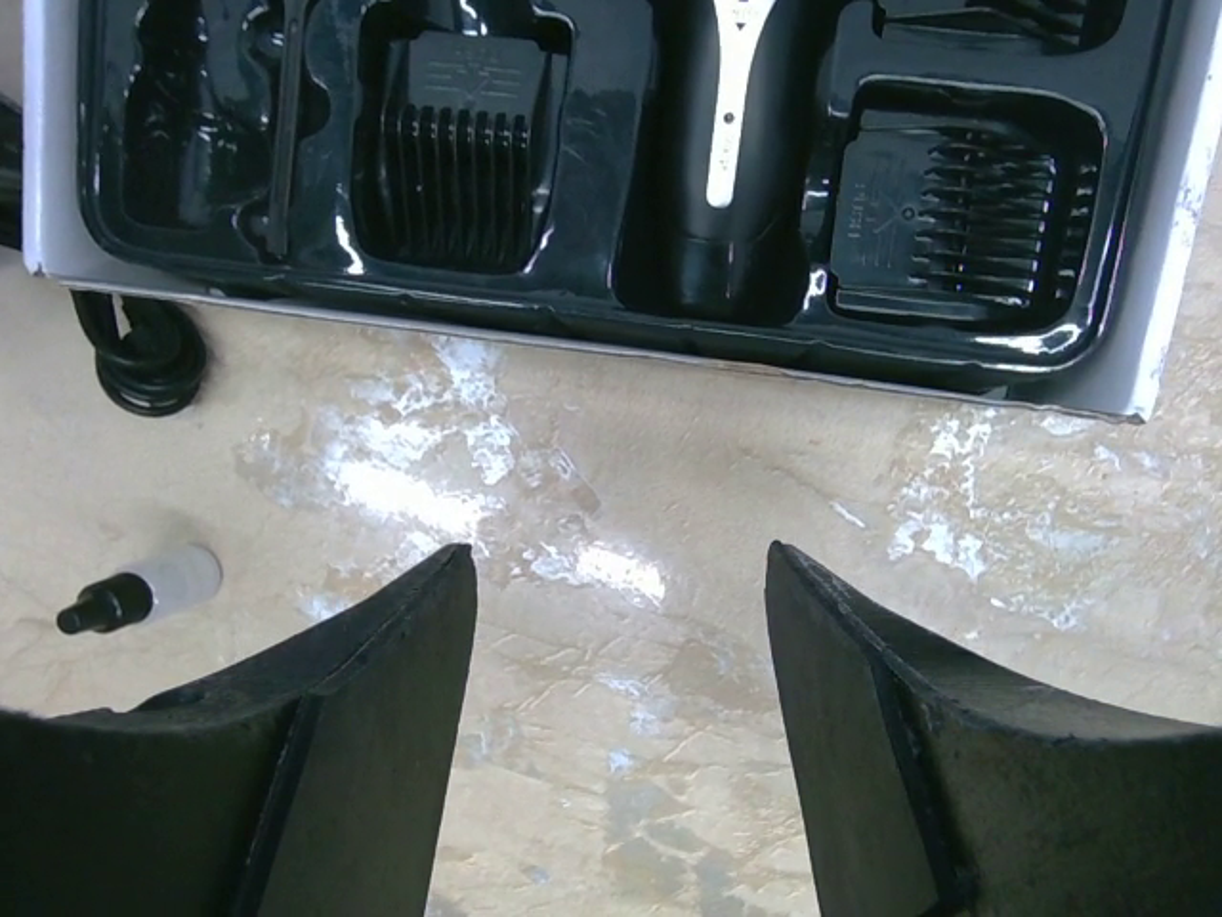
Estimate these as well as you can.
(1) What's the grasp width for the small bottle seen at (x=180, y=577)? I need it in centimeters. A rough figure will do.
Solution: 2 centimeters
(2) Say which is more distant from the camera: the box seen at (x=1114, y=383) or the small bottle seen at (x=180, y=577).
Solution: the small bottle
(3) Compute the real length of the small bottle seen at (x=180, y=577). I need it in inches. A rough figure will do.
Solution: 2 inches
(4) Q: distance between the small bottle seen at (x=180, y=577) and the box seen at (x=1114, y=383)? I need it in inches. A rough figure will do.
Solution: 11 inches
